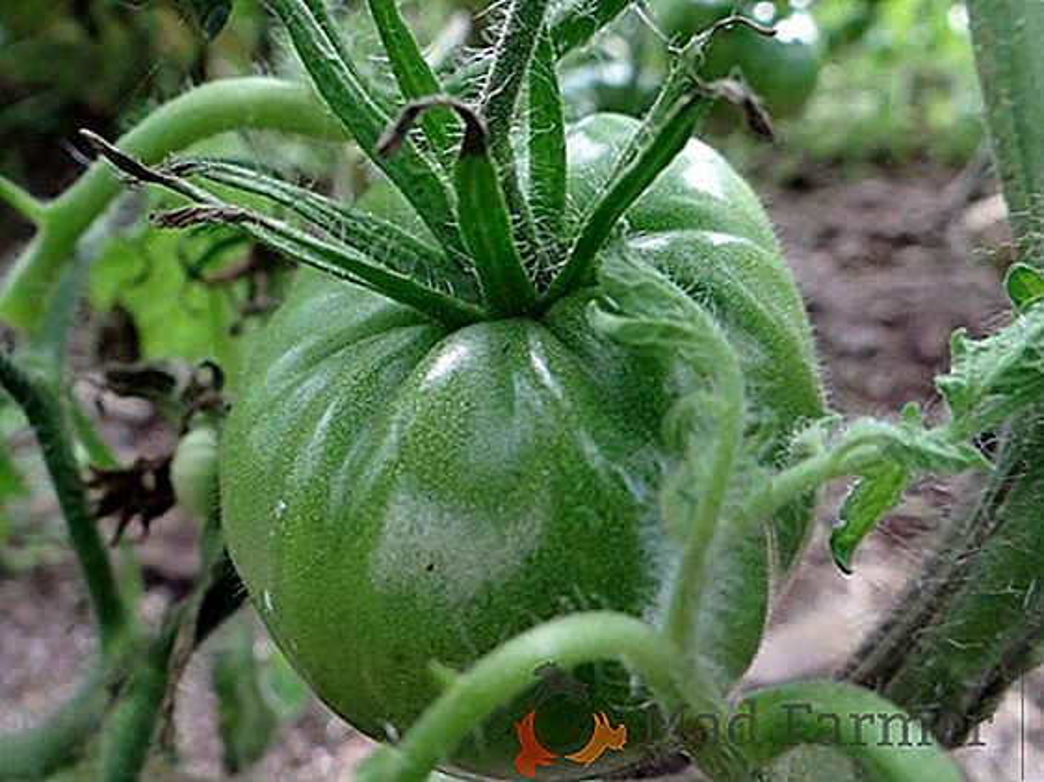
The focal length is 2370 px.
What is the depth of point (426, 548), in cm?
29.3
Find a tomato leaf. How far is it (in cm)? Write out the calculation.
Pixel: (866, 509)
Edges: (835, 563), (896, 463)
Span in pixels = √((896 − 835)² + (563 − 463)²) = 117 px
Actual span ≈ 1.4 cm
Depth = focal length × actual span / span in pixels = 2370 × 1.4 / 117 = 28.4 cm
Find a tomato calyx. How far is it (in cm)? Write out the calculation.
Pixel: (476, 201)
Edges: (158, 223), (766, 123)
Span in pixels = √((766 − 158)² + (223 − 123)²) = 616 px
Actual span ≈ 7.8 cm
Depth = focal length × actual span / span in pixels = 2370 × 7.8 / 616 = 30.0 cm
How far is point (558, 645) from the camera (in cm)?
25.3
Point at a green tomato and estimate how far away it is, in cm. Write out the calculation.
Pixel: (495, 467)
Edges: (277, 639), (773, 244)
Span in pixels = √((773 − 277)² + (639 − 244)²) = 634 px
Actual span ≈ 8.1 cm
Depth = focal length × actual span / span in pixels = 2370 × 8.1 / 634 = 30.3 cm
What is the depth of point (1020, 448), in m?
0.324
